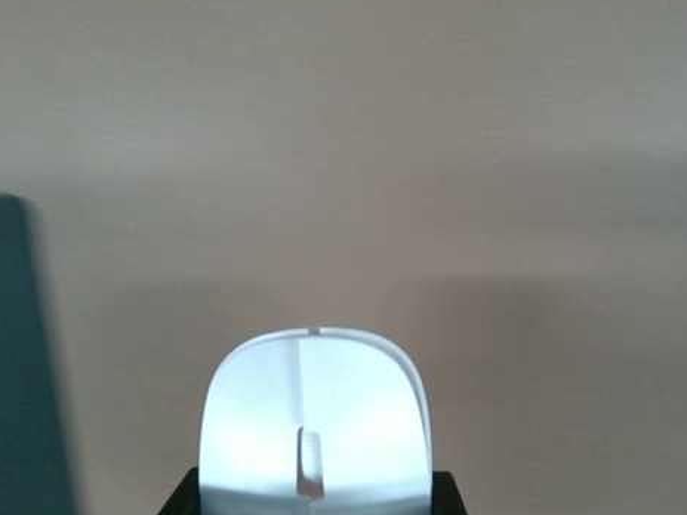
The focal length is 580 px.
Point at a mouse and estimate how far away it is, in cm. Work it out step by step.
Pixel: (316, 449)
Endpoints: (200, 489), (431, 486)
Size in pixels = √((431 − 200)² + (489 − 486)²) = 231 px
Real size ≈ 5.5 cm
Depth = focal length × real size / size in pixels = 580 × 5.5 / 231 = 13.8 cm
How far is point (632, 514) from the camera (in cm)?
27.9
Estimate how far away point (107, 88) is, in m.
0.26
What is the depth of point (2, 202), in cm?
27.0
